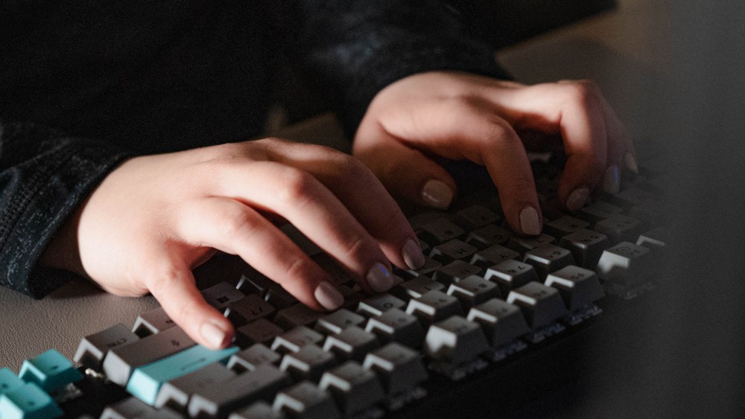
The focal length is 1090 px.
what's the real distance the gray keycap at 144,353 to the teal keycap at 173,370
Answer in metres.
=> 0.016 m
Give me a length estimate for the gray keycap at 144,353. Answer in metres.
=> About 0.030 m.
Need to know how long the teal keycap at 173,370 is before moving on. Answer in metres.
=> Roughly 0.039 m.
